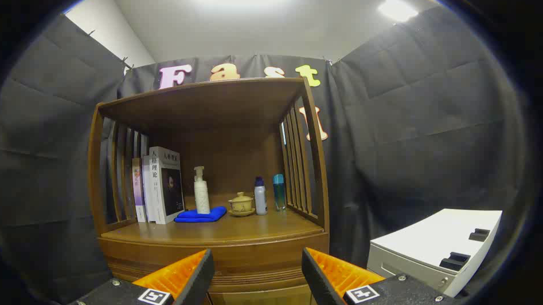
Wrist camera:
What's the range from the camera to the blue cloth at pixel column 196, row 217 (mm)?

about 566 mm

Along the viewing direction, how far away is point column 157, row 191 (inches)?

about 21.3 in

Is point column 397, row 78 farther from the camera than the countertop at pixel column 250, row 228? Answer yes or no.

yes

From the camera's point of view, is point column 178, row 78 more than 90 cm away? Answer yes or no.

yes

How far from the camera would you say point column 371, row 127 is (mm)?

about 1284 mm

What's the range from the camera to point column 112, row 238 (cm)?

about 29.9 cm

